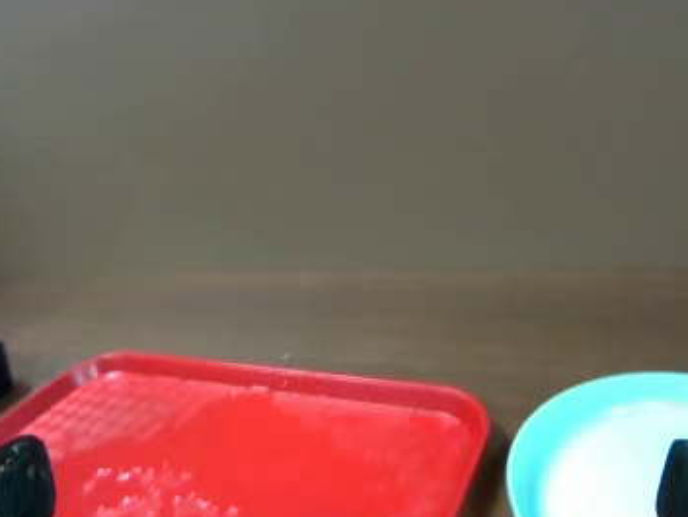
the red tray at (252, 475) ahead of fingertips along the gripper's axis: 25 centimeters.
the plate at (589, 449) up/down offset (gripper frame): 20 centimeters down.
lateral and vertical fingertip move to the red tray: 7 centimeters left / 25 centimeters down.
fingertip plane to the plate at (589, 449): 21 centimeters.
